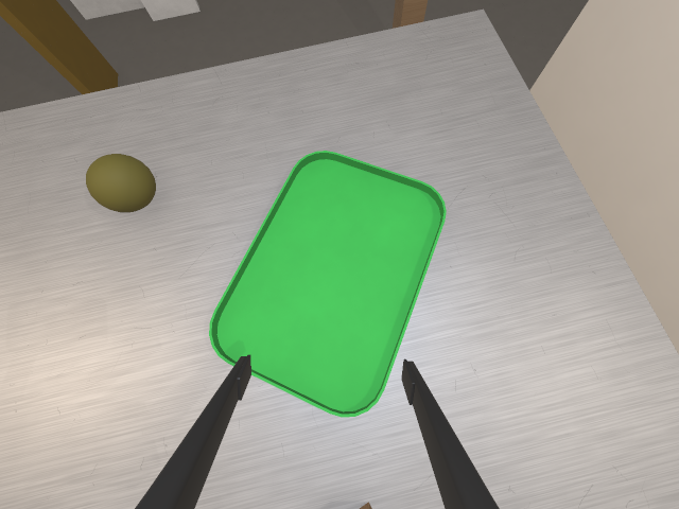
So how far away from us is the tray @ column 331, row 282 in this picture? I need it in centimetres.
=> 33.8 centimetres.
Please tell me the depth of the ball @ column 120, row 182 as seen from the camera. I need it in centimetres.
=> 32.8 centimetres.
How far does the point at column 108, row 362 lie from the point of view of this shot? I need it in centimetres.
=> 32.5 centimetres.
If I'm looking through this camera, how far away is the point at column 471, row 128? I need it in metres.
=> 0.397 metres.
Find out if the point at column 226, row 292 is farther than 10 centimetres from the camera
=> Yes.
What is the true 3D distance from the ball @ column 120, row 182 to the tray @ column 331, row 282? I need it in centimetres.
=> 25.1 centimetres.
